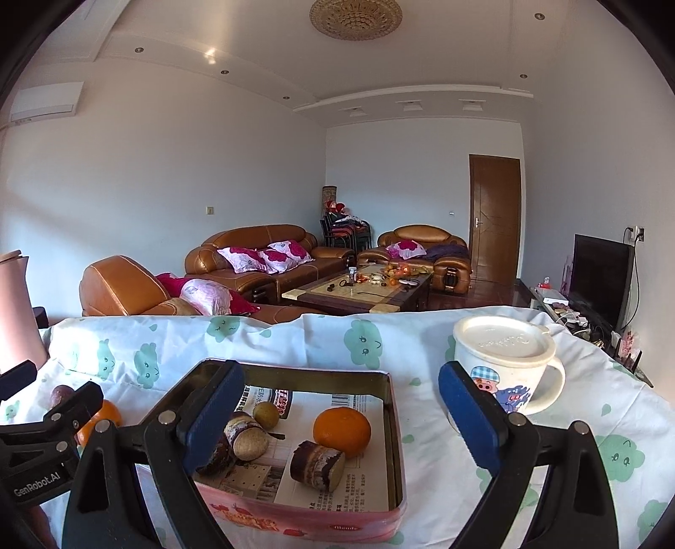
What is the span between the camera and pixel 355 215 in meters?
4.495

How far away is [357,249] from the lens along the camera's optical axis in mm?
4109

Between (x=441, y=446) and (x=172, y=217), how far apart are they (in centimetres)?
282.0

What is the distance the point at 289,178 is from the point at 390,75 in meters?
2.163

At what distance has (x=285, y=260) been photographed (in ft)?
9.215

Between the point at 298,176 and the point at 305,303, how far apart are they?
3.004 meters

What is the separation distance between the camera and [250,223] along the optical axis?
3172mm

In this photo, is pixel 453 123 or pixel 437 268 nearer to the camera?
pixel 437 268

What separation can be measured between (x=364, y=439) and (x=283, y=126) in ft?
13.857

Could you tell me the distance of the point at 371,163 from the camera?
415.8 centimetres

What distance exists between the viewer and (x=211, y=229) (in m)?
2.648

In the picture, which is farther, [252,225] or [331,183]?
[331,183]

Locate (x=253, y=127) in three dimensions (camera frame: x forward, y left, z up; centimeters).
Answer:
(287.4, 117.3, 221.2)

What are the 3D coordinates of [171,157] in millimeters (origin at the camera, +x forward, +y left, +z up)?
(1979, 1734, 1363)

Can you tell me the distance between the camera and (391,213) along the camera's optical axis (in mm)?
4235

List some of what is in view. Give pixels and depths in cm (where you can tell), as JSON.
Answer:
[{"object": "small yellow-green fruit", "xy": [266, 414], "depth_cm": 20.9}, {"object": "lidded white mug", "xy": [503, 368], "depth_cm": 15.6}, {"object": "pink rectangular tin", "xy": [303, 517]}]

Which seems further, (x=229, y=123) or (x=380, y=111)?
(x=380, y=111)

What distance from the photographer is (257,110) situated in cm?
283.1
